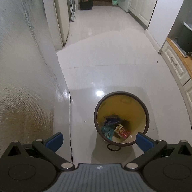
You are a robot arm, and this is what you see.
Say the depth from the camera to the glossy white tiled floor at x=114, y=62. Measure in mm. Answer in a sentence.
Seen from the camera, the glossy white tiled floor at x=114, y=62 lies at a depth of 952 mm.
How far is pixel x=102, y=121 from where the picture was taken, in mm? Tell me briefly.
The camera sees pixel x=102, y=121 at a depth of 653 mm.
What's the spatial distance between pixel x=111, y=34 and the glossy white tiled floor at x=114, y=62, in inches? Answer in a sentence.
From pixel x=111, y=34 to the glossy white tiled floor at x=114, y=62 it is 20.2 in.
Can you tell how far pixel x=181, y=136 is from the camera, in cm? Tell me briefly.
Measured from the camera, pixel x=181, y=136 is 64.2 cm away.
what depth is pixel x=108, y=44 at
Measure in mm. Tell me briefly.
The distance between the lens and pixel x=108, y=44 is 1079 mm.
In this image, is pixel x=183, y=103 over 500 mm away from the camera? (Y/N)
Y
